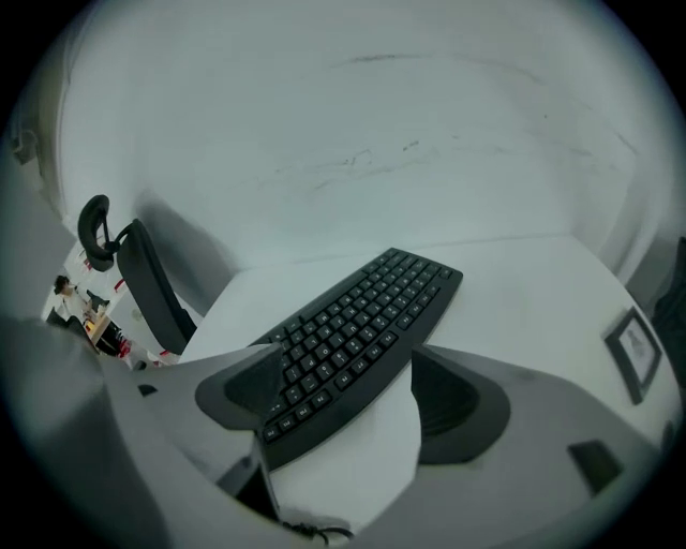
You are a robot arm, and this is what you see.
point (301, 211) observed depth: 0.272 m.
lens-to-point (344, 377) distance: 0.141 m.
point (342, 166) depth: 0.216 m.
distance camera to point (225, 298): 0.311 m.
estimated depth of point (316, 328): 0.191 m.
straight-line distance point (344, 377) to point (301, 211): 0.258 m.
point (213, 228) observed depth: 0.316 m.
